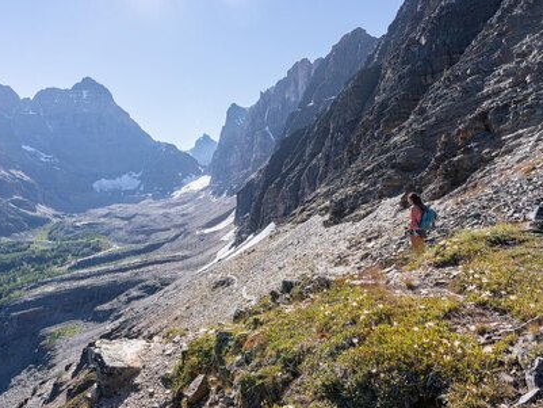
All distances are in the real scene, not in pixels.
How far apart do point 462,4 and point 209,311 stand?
64.2 meters

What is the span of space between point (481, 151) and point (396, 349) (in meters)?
31.9

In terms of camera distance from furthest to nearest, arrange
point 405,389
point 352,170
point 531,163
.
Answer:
point 352,170 > point 531,163 > point 405,389

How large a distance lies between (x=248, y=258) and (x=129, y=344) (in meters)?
42.8

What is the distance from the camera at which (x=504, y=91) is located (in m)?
44.7

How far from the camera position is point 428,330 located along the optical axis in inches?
407

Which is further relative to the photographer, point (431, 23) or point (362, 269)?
point (431, 23)

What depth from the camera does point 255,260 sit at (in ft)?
199

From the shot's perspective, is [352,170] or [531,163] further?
[352,170]

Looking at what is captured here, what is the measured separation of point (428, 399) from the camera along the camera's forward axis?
860 cm

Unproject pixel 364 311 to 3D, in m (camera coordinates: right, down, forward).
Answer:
(2.54, 2.98, 12.26)

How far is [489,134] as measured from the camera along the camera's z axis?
39.3 m

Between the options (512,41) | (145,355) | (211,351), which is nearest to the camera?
(211,351)

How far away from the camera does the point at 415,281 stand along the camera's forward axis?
1595 centimetres

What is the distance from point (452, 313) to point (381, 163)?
152ft

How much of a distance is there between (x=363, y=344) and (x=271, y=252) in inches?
1926

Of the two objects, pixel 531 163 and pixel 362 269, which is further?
pixel 531 163

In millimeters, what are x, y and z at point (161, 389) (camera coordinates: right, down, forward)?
(-4557, 7626, 16982)

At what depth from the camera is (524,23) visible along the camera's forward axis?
2130 inches

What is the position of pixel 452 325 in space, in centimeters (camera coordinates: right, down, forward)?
(432, 294, 1093)

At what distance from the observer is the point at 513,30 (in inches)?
2152

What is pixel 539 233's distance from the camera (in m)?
18.1

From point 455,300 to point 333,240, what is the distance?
31.7 metres
